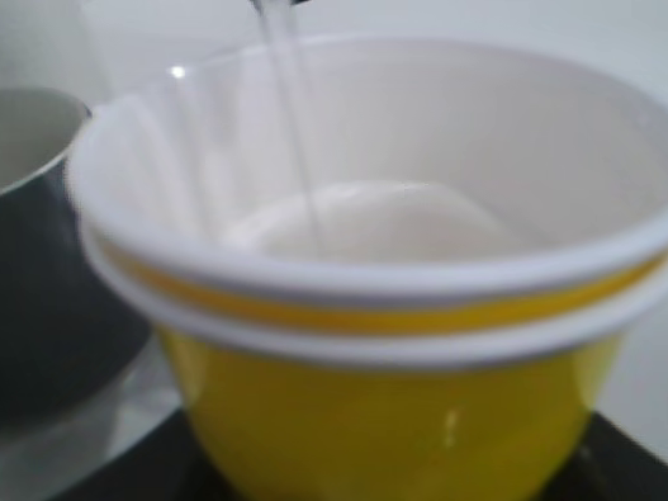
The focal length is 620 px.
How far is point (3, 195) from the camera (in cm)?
16.3
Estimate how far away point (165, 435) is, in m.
0.077
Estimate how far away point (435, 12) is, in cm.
48.2
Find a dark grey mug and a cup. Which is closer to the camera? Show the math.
Dark grey mug: at (51, 335), depth ≈ 19.0 cm
Cup: at (28, 41), depth ≈ 32.4 cm
Depths: 19.0 < 32.4
Closer: dark grey mug
